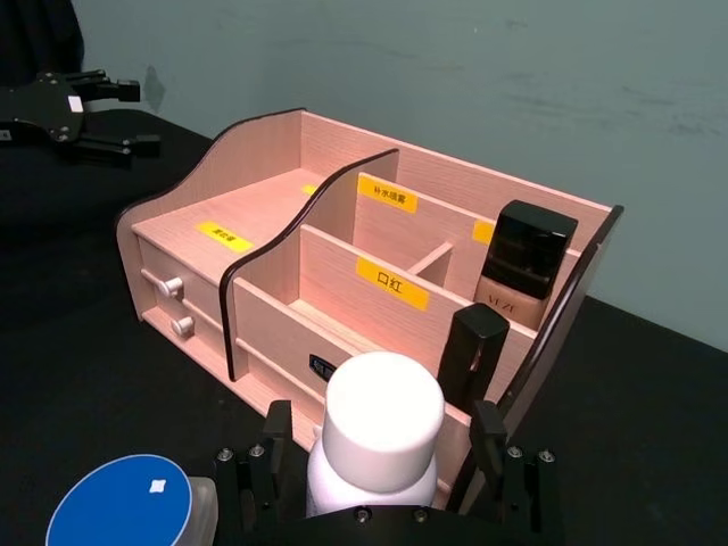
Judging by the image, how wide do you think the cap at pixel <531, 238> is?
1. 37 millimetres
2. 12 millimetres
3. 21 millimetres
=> 1. 37 millimetres
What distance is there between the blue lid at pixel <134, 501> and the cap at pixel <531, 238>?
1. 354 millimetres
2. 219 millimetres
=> 2. 219 millimetres
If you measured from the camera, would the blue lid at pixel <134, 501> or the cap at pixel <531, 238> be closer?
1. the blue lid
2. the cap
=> 1. the blue lid
